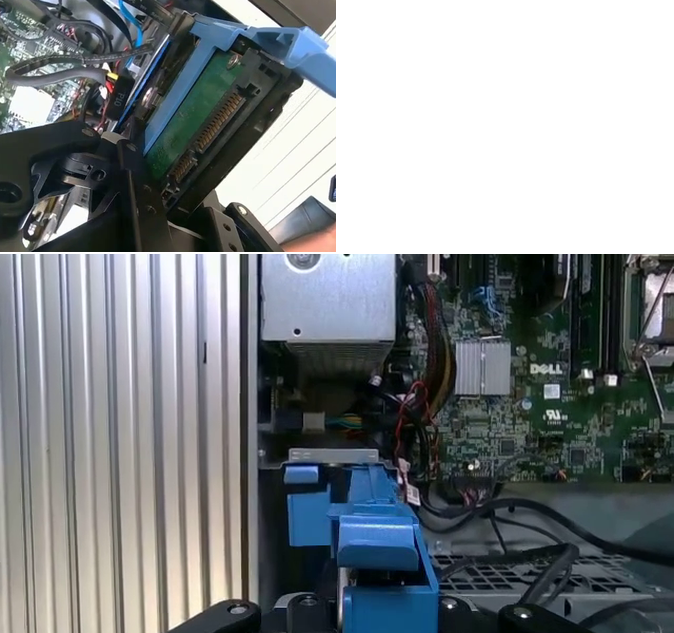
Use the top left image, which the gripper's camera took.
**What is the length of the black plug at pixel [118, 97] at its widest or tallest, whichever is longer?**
1 in

